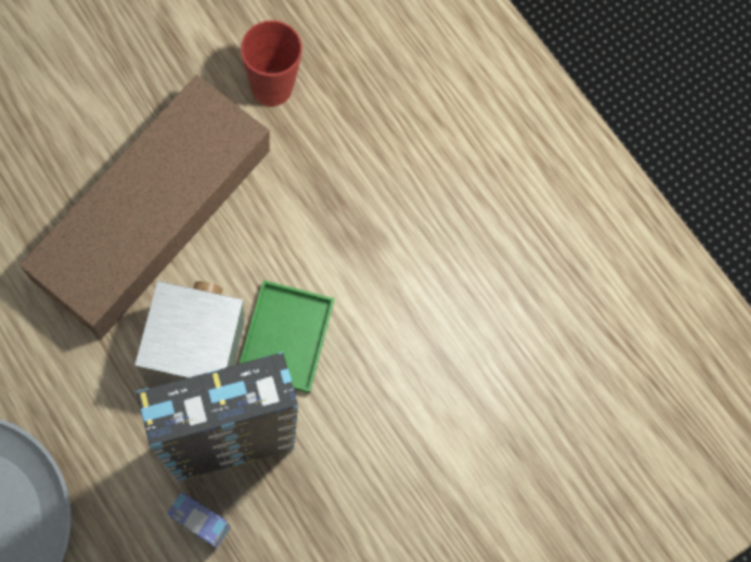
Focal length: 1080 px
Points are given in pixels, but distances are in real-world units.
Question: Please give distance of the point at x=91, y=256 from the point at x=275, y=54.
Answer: 277 mm

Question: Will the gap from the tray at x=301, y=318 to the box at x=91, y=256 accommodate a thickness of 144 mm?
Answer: no

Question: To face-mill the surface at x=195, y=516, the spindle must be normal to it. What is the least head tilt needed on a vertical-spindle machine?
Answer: 0 degrees

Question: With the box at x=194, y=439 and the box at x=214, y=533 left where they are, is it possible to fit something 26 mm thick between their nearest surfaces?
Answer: no

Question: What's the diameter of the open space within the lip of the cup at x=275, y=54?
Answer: 54 mm

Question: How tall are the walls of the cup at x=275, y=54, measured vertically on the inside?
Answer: 81 mm

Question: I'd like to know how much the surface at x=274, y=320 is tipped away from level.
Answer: 0 degrees

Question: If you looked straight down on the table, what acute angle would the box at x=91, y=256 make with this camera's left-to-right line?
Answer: 52 degrees

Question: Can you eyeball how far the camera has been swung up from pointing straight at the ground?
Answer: 17 degrees

